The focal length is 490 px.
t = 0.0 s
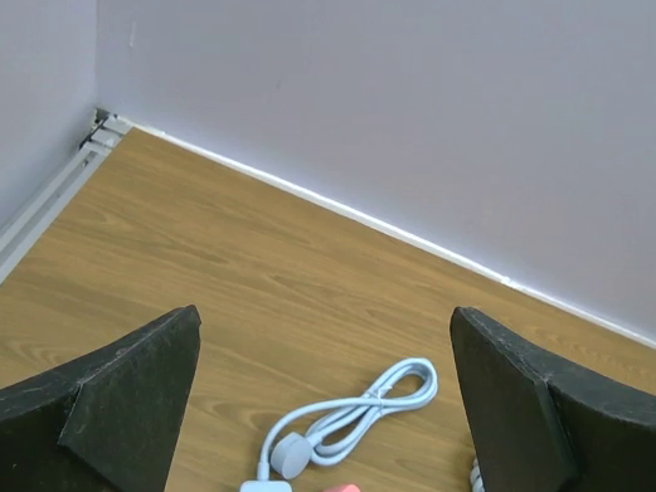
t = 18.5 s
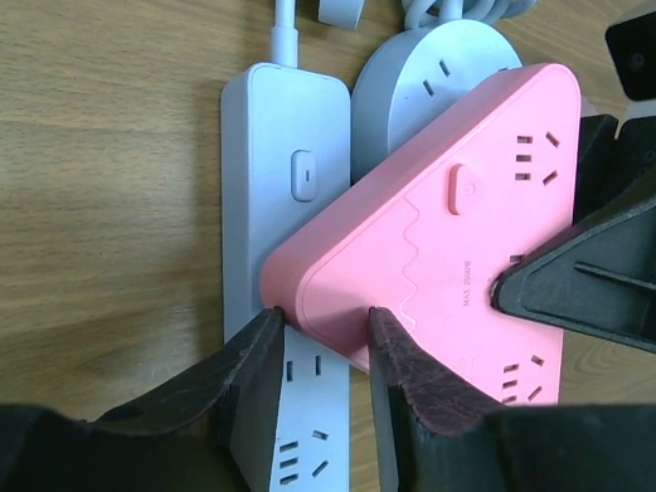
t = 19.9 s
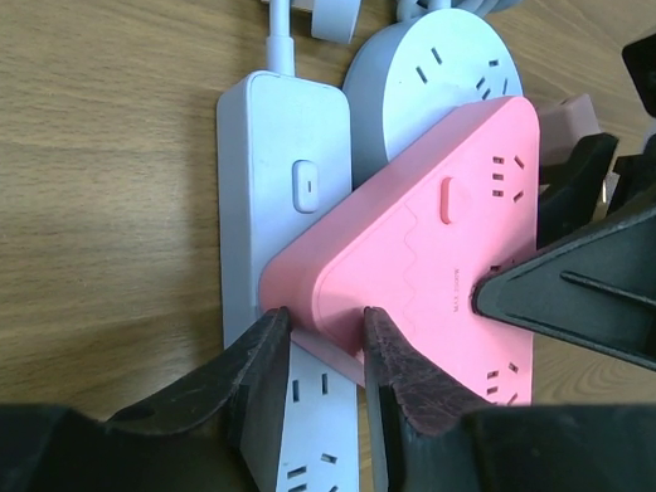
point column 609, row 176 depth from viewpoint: 26.2 cm
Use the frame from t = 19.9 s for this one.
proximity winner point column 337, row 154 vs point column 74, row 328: point column 74, row 328
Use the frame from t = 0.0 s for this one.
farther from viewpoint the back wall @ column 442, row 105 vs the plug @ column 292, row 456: the back wall
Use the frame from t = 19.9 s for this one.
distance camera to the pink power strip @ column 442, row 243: 17.7 cm
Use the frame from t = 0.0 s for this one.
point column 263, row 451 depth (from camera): 41.8 cm
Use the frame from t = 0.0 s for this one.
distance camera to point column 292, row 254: 59.9 cm
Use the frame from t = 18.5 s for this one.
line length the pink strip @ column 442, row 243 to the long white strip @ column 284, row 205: 5.6 cm
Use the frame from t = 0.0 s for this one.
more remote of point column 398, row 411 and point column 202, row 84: point column 202, row 84
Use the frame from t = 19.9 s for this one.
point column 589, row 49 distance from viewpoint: 35.5 cm
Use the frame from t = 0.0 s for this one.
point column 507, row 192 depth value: 62.4 cm
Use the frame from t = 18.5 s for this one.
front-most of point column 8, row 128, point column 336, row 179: point column 8, row 128
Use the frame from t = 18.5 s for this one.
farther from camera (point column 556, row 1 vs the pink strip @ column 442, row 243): point column 556, row 1
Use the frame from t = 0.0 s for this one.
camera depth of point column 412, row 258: 67.2 cm
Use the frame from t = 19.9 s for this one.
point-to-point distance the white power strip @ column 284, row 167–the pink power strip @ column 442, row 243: 6.2 cm
